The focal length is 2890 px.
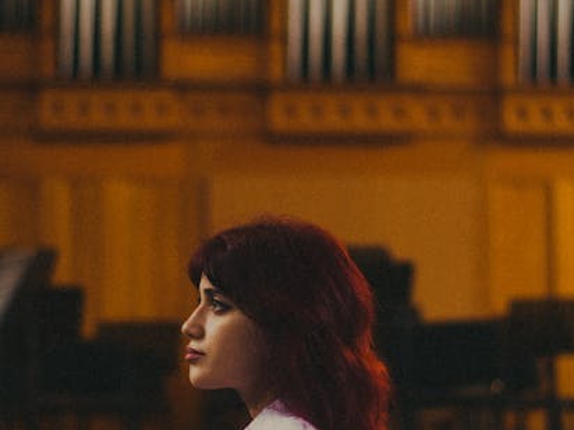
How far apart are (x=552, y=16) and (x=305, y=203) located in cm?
210

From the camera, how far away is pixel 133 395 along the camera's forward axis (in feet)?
49.5

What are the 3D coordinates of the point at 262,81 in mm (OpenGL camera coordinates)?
(-153, 838, -18082)

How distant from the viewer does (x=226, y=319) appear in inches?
116

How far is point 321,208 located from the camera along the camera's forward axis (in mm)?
18166

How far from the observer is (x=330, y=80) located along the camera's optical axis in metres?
18.5

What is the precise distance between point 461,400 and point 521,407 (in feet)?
5.03

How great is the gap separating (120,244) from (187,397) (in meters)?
1.08

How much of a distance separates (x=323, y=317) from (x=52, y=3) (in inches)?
597

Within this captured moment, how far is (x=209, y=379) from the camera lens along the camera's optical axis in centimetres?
293

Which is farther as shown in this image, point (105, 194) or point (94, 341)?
point (105, 194)

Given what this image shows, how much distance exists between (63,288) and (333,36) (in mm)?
5339

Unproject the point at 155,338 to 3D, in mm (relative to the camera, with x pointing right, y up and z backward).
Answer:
(-716, -674, -15676)

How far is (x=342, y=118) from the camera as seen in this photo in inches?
718

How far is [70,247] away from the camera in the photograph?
1766 centimetres

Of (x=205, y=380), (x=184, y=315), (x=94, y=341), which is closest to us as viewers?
(x=205, y=380)

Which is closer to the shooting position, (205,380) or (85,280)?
(205,380)

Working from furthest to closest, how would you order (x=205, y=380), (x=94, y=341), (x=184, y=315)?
(x=184, y=315) → (x=94, y=341) → (x=205, y=380)

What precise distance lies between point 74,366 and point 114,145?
3.36 meters

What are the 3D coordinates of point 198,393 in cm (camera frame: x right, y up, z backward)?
(-51, -103, -1673)

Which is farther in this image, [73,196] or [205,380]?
[73,196]

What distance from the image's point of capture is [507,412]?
1761 centimetres

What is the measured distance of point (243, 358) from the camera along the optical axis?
116 inches
